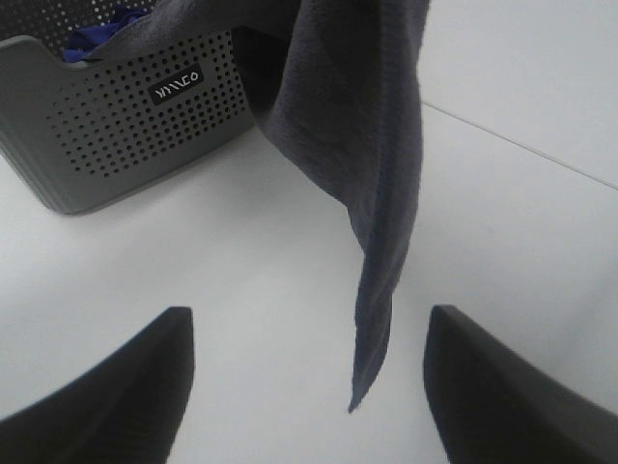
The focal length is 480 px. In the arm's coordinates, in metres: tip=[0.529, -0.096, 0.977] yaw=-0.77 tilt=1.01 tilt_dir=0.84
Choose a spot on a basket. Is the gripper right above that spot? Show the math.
Basket: at (126, 107)
Where the gripper would land: below the picture
Offset right in the picture ~ -0.175 m
Offset up in the picture ~ 0.304 m
Picture right, in the arm's axes = (cos(yaw), sin(yaw)) = (cos(-0.77), sin(-0.77)) = (0.718, -0.696)
Picture up, in the arm's axes = (-sin(yaw), cos(yaw)) = (0.696, 0.718)
Move = offset right * picture right + offset up * picture up = -0.175 * (0.718, -0.696) + 0.304 * (0.696, 0.718) = (0.086, 0.340) m
Goal = tip + move = (0.529, -0.096) + (0.086, 0.340) = (0.615, 0.244) m
Length of the move = sqrt(0.086**2 + 0.340**2) = 0.351 m
Lined up (within 0.02 m)? 0.351 >= 0.02, so no
